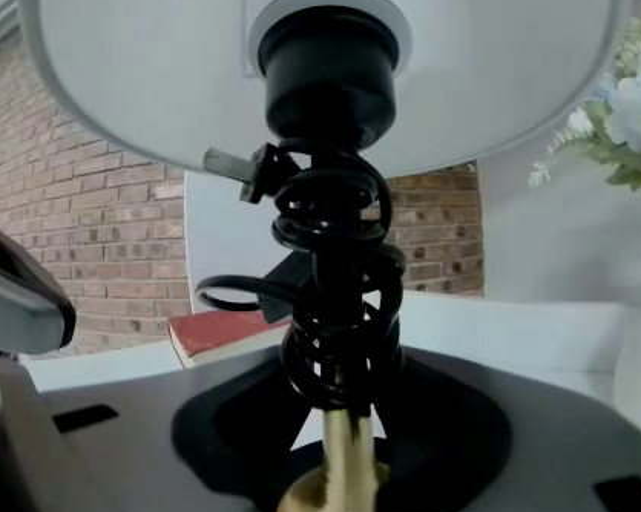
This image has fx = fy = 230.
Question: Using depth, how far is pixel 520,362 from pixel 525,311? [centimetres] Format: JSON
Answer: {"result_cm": 6.3}

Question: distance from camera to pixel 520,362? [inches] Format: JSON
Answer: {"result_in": 8.2}

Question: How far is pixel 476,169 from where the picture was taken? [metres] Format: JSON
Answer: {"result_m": 0.657}

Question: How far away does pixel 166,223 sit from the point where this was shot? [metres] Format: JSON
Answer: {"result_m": 0.625}

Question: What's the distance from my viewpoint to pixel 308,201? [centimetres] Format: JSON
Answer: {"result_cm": 7.2}

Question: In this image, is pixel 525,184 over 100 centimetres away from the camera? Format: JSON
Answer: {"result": false}

